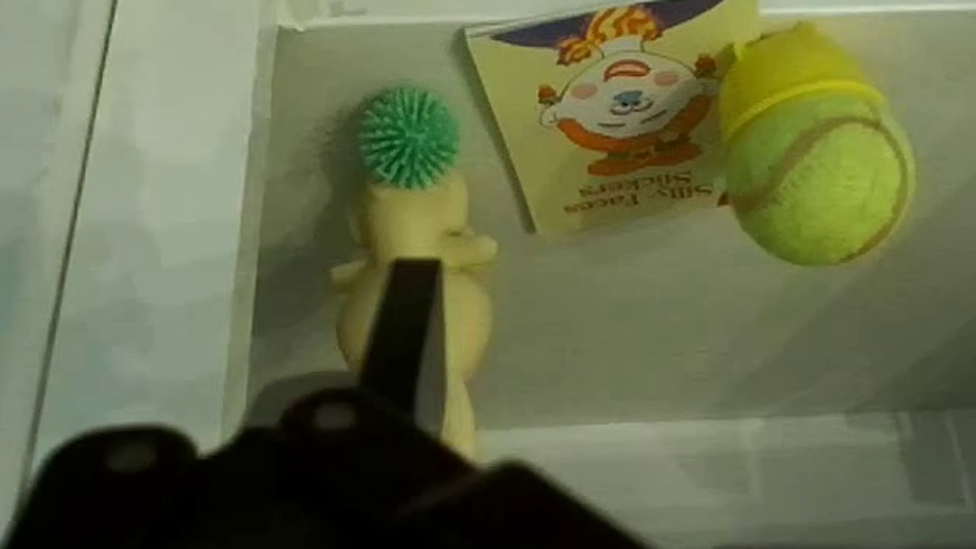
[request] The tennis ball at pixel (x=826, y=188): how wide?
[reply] The span of the tennis ball at pixel (x=826, y=188) from edge to edge is 6.0 cm.
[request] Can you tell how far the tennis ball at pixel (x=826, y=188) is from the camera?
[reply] From the viewpoint of this photo, the tennis ball at pixel (x=826, y=188) is 36.8 cm away.
